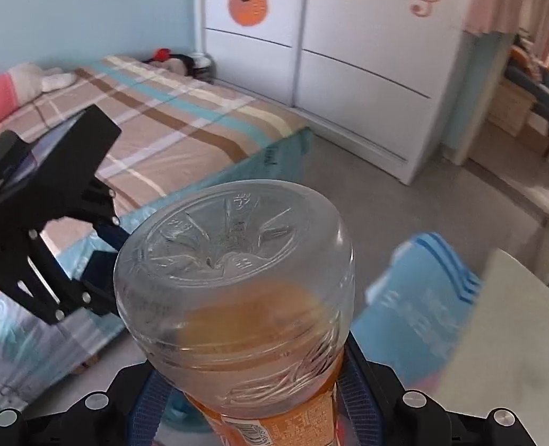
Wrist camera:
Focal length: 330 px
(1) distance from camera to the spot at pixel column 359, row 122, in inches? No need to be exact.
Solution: 70
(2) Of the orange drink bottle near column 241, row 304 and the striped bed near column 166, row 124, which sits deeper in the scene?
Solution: striped bed
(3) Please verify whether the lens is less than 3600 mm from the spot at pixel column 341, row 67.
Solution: Yep
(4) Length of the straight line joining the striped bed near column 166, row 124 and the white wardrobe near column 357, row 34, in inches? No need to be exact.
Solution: 44
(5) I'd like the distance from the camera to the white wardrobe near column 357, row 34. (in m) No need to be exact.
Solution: 1.48
